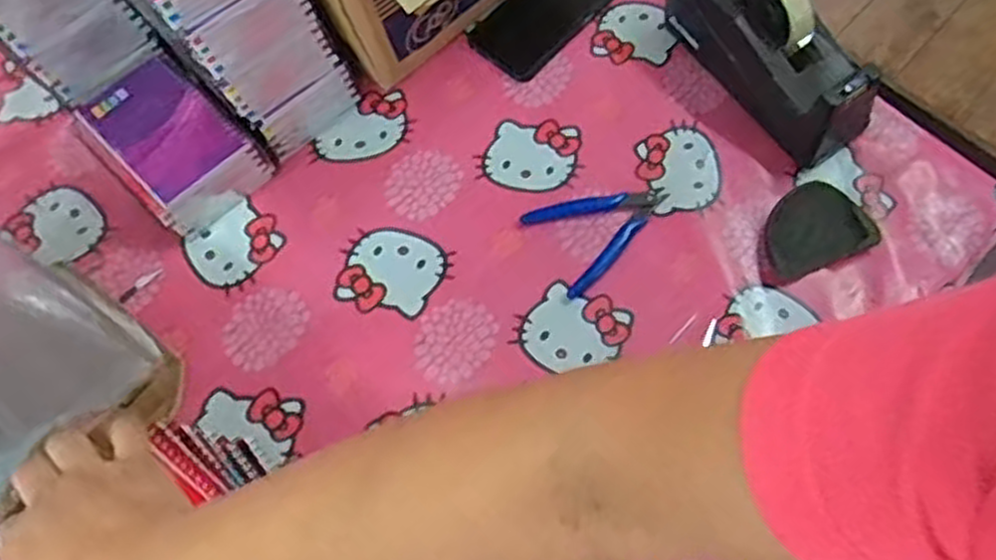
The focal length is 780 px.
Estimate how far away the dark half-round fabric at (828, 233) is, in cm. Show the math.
Edges: (763, 275), (878, 227)
Actual size across the view ≈ 10.3 cm
Apparent size = √((878 − 763)² + (275 − 227)²) = 125 px
Depth = focal length × actual size / apparent size = 780 × 10.3 / 125 = 64.3 cm
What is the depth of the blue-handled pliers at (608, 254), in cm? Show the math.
Edges: (519, 223), (662, 197)
Actual size across the view ≈ 12.4 cm
Apparent size = √((662 − 519)² + (223 − 197)²) = 145 px
Depth = focal length × actual size / apparent size = 780 × 12.4 / 145 = 66.7 cm
